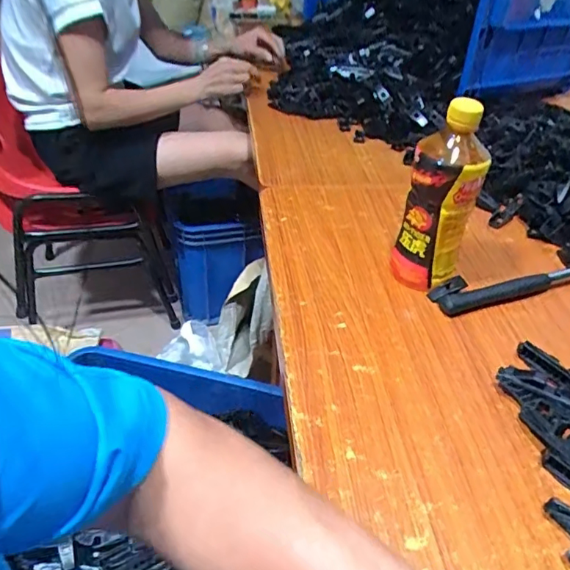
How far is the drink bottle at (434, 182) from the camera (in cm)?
52.7
